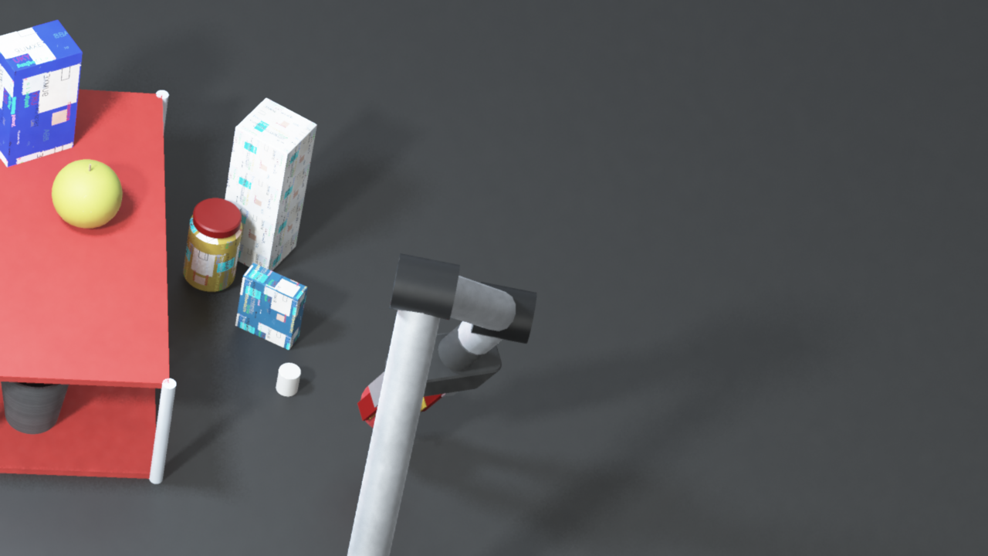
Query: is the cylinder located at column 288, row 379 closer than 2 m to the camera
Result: No.
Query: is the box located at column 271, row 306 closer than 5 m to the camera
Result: Yes.
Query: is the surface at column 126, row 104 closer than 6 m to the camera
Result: Yes.
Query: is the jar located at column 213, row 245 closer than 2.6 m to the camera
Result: No.
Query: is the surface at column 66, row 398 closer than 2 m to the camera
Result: No.
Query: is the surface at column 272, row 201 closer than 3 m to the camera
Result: No.
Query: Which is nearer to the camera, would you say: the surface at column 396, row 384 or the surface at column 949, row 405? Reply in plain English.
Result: The surface at column 396, row 384.
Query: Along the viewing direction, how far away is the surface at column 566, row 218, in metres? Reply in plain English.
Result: About 3.98 m.
